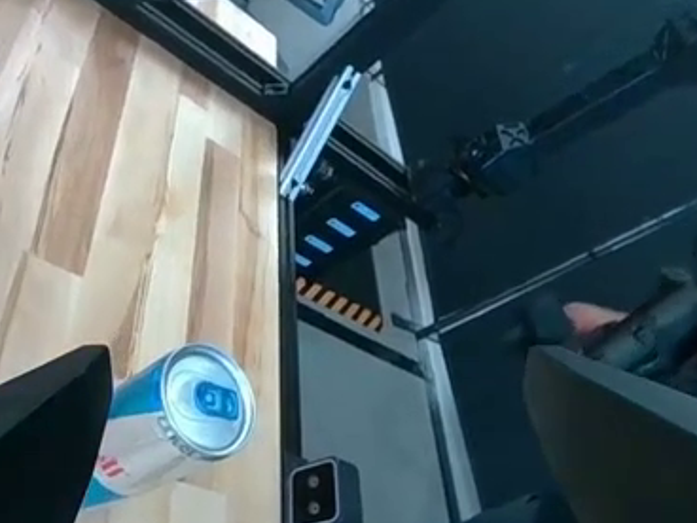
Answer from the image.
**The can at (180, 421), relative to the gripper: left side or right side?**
The answer is left.

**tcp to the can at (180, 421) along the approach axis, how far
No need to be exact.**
About 126 millimeters.

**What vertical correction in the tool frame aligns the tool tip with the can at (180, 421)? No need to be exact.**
That's 95 millimeters down, gripper frame.

